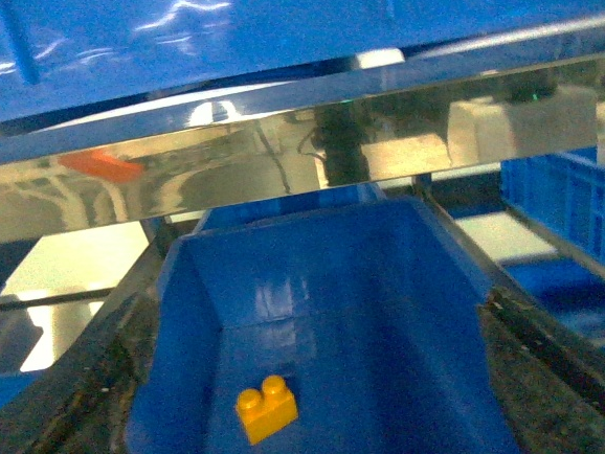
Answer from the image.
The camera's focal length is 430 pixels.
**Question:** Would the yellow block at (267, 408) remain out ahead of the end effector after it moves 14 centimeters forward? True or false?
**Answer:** True

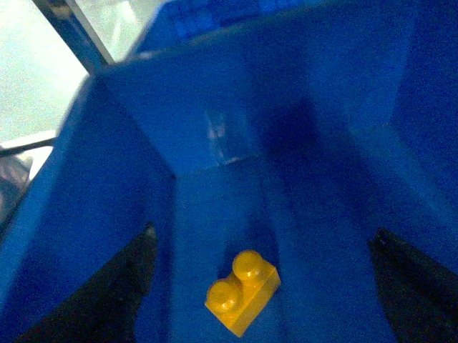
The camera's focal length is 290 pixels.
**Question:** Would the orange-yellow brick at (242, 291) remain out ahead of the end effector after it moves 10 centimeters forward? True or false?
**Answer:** False

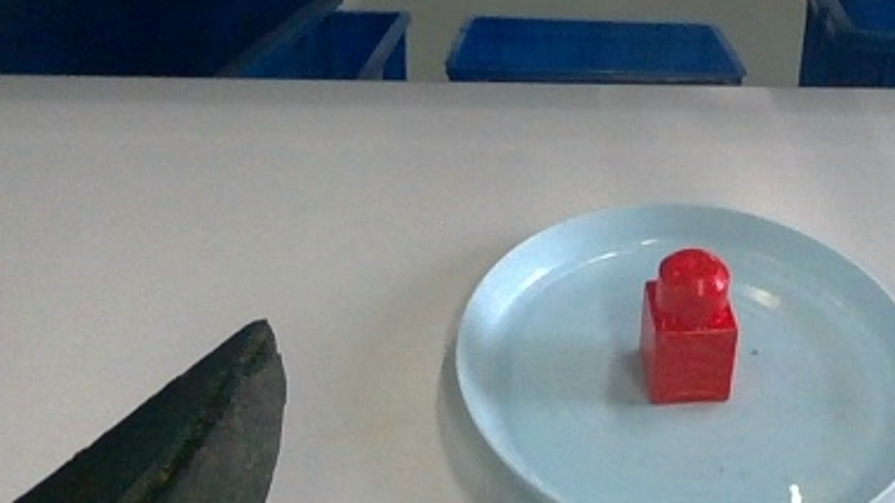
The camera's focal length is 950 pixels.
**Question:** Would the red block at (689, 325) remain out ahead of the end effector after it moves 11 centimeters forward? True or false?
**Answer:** True

